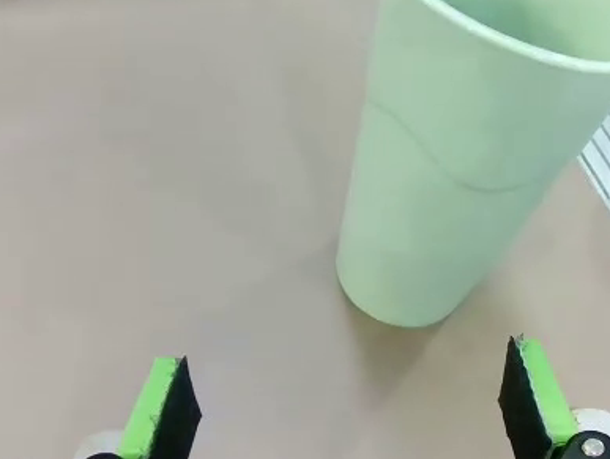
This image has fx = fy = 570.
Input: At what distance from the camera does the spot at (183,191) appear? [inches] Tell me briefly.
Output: Depth: 11.4 in.
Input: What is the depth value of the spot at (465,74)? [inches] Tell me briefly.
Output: Maybe 5.5 in.
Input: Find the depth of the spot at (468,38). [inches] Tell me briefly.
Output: 5.2 in or so.
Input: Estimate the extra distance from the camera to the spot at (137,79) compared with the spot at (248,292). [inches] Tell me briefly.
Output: About 3.1 in.
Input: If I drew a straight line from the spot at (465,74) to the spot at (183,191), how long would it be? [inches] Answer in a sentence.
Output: I'd say 7.3 in.
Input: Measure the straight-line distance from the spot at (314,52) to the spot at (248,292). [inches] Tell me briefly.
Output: Close to 7.7 in.
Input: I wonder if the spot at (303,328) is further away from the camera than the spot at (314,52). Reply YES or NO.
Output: NO
